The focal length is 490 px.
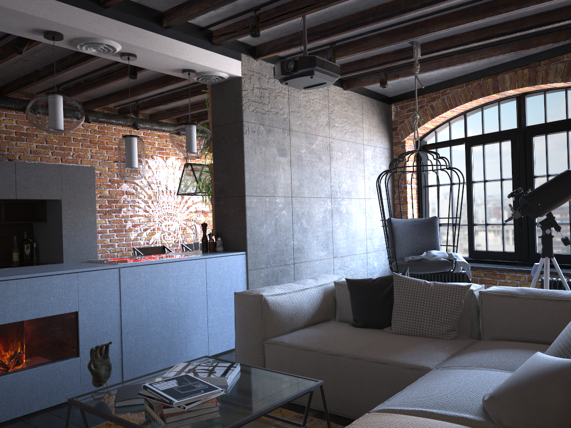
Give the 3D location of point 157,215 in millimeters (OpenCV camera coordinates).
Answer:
(-1899, -19, 7336)

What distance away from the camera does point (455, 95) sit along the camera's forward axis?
5.84 m

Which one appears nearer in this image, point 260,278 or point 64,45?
point 64,45

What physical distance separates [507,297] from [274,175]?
2480 millimetres

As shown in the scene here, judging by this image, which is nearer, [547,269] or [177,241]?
[547,269]

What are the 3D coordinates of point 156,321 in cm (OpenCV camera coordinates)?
(-96, 78, 366)

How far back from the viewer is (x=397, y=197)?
263 inches

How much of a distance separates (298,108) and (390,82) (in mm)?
1535

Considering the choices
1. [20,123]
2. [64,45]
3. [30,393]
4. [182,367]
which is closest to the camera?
[182,367]

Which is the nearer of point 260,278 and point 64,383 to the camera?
point 64,383

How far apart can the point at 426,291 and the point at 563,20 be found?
2.57 metres

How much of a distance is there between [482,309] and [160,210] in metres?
5.37

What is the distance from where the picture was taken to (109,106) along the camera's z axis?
22.0 ft

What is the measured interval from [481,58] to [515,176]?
1485 millimetres

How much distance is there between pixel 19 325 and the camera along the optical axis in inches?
115

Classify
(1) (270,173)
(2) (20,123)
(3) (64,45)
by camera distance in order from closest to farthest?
(3) (64,45)
(1) (270,173)
(2) (20,123)

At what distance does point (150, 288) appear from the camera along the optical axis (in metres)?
3.63

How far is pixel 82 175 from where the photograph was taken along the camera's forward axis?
5.68 meters

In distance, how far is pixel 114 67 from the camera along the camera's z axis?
5.04 m

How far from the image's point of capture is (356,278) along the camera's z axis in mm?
3421

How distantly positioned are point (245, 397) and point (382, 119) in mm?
5161

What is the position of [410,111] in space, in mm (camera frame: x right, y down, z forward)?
(1637, -1380, 6467)

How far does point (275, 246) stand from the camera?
473 centimetres
